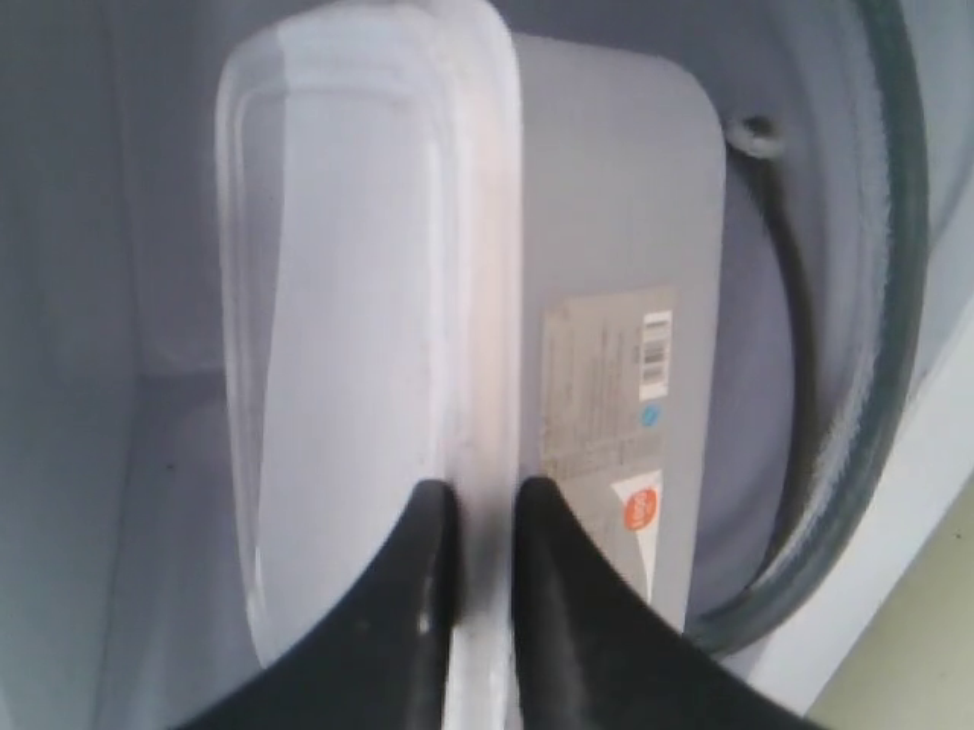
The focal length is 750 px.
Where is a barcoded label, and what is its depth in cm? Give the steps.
Position in the image: (658, 323)
Opposite edges: (653, 399), (658, 311)
Size in pixels = √((658 − 653)² + (399 − 311)²) = 88 px
Real size ≈ 1.7 cm
Distance = focal length × real size ÷ size in pixels = 750 × 1.7 ÷ 88 = 14.5 cm
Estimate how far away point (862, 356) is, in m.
0.161
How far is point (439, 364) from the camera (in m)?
0.117
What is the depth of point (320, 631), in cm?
7.5
